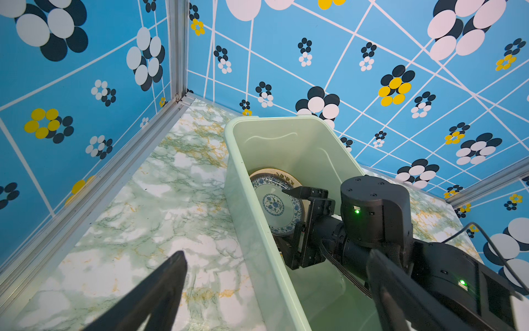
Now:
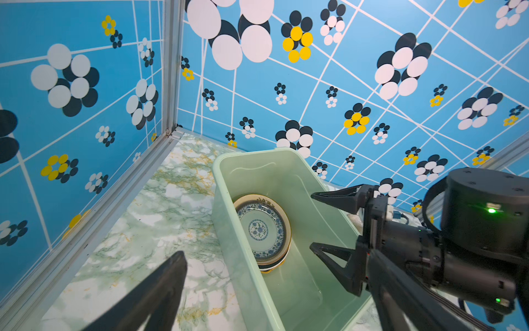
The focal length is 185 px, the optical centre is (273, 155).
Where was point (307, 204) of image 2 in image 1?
[331, 181]
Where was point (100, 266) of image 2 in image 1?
[102, 237]
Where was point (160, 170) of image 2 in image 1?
[168, 137]
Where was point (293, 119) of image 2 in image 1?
[318, 85]
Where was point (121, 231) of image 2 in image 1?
[126, 200]
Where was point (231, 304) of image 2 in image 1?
[244, 286]
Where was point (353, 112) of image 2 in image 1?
[392, 76]
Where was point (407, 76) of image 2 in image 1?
[473, 28]
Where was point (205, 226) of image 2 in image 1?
[216, 201]
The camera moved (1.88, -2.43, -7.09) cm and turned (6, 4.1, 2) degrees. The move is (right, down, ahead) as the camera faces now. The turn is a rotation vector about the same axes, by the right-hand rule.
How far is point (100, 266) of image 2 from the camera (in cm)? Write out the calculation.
In image 1: (102, 237)
Lens distortion: small, but non-square pixels can throw off triangulation
Depth by eye ≈ 35.6 cm
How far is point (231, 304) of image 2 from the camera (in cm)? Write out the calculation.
In image 1: (244, 286)
Lens distortion: small, but non-square pixels can throw off triangulation
Depth by eye ≈ 39.5 cm
